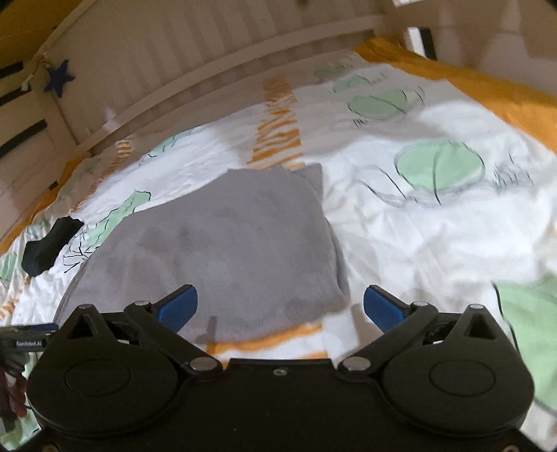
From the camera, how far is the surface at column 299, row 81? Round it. Roughly 89 centimeters
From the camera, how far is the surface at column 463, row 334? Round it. Roughly 6 centimeters
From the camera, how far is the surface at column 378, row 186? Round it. Roughly 27 centimeters
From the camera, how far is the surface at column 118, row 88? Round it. Roughly 106 centimeters
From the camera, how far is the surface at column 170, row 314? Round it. Roughly 9 centimeters
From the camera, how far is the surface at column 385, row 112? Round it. Roughly 42 centimeters
